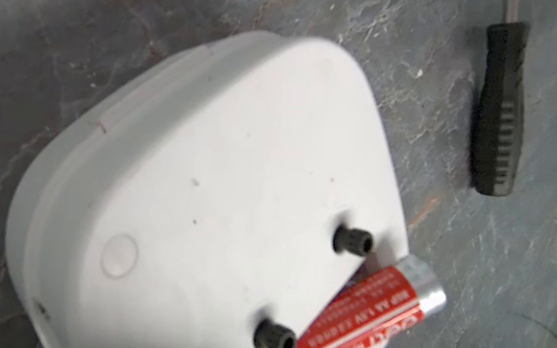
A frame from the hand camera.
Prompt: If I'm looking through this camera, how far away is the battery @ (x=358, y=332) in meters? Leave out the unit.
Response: 0.129

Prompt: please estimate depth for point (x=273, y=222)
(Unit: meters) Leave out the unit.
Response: 0.102

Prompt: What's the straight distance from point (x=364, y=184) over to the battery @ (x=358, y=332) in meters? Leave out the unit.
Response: 0.037

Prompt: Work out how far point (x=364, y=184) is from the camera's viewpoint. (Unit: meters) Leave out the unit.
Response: 0.123

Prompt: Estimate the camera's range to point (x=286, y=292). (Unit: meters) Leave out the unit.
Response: 0.108

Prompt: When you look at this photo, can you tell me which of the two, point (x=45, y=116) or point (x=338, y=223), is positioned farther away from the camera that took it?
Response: point (x=338, y=223)

